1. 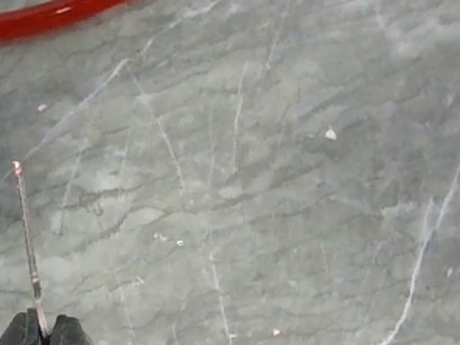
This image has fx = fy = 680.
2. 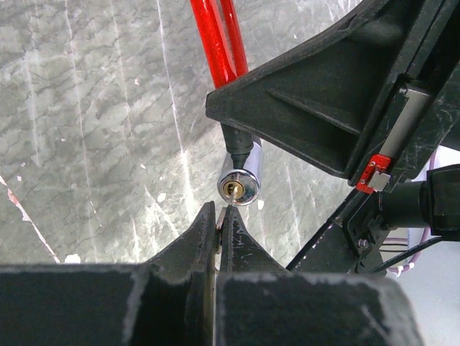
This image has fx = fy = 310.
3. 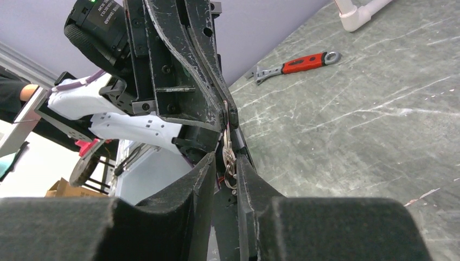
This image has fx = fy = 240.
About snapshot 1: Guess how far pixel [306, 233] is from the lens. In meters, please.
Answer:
0.301 m
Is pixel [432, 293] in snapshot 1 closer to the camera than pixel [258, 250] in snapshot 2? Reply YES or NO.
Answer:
NO
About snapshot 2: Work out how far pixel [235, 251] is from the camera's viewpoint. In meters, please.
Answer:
0.088 m
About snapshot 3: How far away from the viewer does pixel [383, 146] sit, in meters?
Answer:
0.346 m
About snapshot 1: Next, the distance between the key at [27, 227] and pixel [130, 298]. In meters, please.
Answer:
0.060 m
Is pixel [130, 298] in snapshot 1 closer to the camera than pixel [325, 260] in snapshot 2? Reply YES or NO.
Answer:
YES
